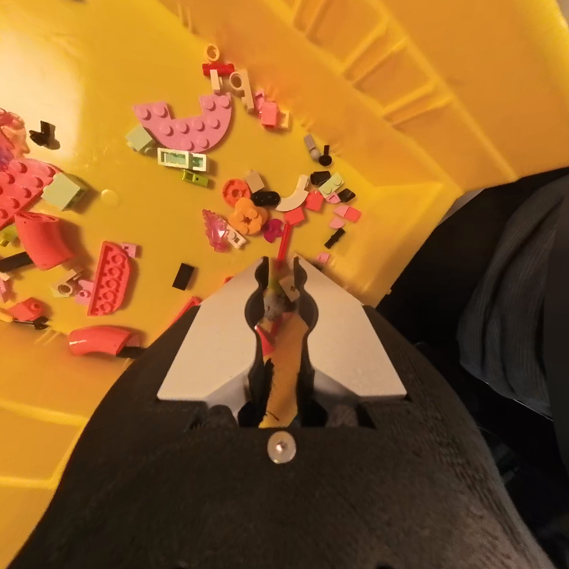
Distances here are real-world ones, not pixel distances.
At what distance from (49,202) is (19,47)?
0.208ft

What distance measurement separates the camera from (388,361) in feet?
0.24

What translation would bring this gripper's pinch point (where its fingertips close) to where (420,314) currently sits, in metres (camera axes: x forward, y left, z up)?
(0.194, -0.198, -0.058)

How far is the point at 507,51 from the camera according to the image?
0.06m

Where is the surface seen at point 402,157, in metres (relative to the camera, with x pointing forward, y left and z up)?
(0.118, -0.059, 0.063)

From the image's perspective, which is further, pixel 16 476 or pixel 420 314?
pixel 420 314

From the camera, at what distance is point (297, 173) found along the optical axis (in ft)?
0.48

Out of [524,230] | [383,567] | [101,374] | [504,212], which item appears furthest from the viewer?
[504,212]

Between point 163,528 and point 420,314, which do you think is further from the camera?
point 420,314

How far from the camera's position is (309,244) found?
166mm

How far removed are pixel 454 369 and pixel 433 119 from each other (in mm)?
413

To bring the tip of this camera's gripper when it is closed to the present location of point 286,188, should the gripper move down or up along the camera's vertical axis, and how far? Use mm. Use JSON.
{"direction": "up", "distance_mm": 45}

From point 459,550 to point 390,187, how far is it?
0.16 metres

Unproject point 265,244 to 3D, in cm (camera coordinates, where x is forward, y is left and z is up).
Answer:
(15.9, 1.3, 2.7)

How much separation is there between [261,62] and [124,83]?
67mm

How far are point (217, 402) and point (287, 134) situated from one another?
0.466 feet

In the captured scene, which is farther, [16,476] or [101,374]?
[101,374]

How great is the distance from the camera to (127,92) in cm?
11.6

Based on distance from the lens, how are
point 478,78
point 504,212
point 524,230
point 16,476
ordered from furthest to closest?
point 504,212
point 524,230
point 16,476
point 478,78

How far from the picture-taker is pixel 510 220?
30.1 centimetres

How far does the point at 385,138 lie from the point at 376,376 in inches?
4.22

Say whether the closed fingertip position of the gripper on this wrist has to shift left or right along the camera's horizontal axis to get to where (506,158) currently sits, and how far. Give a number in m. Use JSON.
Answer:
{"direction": "right", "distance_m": 0.082}

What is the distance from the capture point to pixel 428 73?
0.07 m

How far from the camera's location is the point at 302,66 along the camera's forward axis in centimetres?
9.8

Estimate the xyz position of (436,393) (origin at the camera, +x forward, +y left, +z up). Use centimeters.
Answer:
(6.5, -4.1, -3.0)

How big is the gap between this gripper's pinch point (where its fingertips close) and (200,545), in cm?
12.8

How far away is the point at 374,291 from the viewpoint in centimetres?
13.6
